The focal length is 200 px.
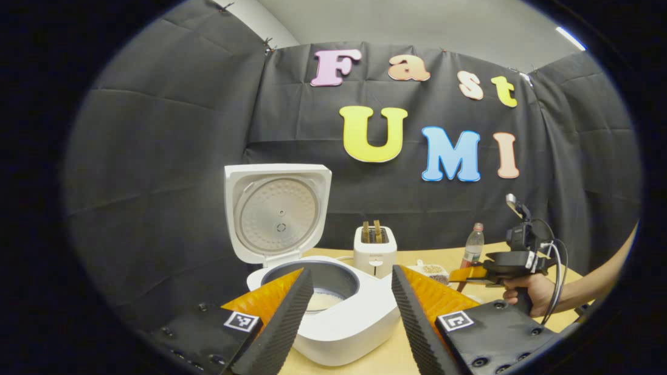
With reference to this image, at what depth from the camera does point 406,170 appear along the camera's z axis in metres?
0.87

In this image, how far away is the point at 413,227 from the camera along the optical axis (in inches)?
35.28

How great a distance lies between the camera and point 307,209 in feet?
1.47

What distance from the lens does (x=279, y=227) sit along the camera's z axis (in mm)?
419

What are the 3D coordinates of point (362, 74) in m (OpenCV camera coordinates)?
(0.134, -0.666, 0.841)

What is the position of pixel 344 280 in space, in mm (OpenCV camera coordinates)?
(23, 261, 429)

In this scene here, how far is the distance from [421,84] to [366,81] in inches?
11.27

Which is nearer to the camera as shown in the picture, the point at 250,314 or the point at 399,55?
the point at 250,314

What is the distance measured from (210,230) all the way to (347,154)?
2.552ft

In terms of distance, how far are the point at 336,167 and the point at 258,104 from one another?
1.977 feet

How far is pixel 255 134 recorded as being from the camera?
95.7 centimetres

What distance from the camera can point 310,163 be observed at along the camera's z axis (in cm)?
93.6

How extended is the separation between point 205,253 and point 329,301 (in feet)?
2.13

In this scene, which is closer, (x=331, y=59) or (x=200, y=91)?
(x=200, y=91)

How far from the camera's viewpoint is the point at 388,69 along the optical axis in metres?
0.82

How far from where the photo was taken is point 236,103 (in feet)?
2.73

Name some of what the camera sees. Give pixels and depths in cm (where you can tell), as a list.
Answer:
- pale wooden counter [380,372]
- dark inner pot [325,296]: 46.4 cm
- red label [470,258]: 47.3 cm
- white rice cooker [349,329]: 19.0 cm
- white toaster [375,250]: 51.6 cm
